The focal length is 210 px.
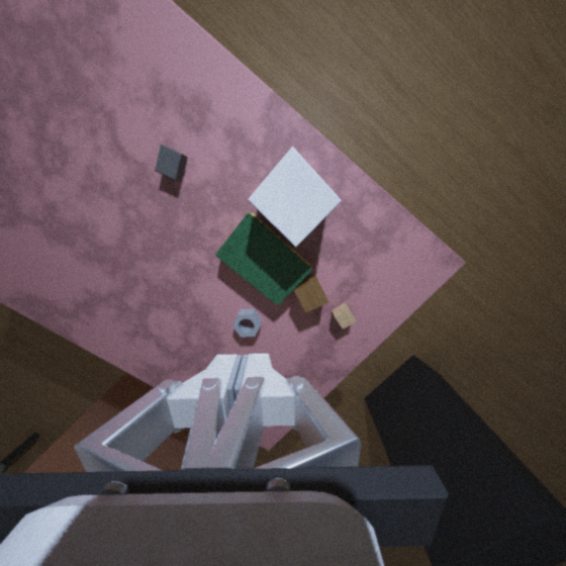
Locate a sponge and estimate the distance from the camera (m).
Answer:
(264, 259), 0.290 m

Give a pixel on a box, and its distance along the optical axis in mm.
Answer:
(294,197), 220 mm

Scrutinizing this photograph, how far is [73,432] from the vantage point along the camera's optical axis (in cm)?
104.3

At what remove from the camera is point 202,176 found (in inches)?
11.33

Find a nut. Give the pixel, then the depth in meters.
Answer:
[244, 327], 0.347 meters

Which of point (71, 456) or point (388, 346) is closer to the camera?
point (71, 456)

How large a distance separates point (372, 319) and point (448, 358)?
4.991 ft

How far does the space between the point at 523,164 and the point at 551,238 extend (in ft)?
1.49

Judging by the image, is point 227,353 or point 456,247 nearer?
point 227,353

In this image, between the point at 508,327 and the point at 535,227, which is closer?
the point at 535,227

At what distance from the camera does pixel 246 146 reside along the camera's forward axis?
27.5 centimetres

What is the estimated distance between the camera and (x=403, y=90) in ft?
3.27

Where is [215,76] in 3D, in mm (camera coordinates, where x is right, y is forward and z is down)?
(-80, 254, -245)

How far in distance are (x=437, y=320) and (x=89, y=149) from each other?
1683mm

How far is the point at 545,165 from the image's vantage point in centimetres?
107.5

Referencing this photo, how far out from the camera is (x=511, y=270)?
48.91 inches

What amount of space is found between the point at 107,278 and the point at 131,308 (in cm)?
5.9

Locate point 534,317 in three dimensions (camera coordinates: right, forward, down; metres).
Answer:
(1.557, 1.329, 0.216)

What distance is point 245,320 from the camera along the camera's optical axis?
1.158 feet

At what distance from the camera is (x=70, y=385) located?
1.60m

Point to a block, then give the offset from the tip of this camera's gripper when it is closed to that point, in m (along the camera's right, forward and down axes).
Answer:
[344, 315], offset (0.108, 0.224, 0.012)

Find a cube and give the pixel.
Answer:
[310,293]
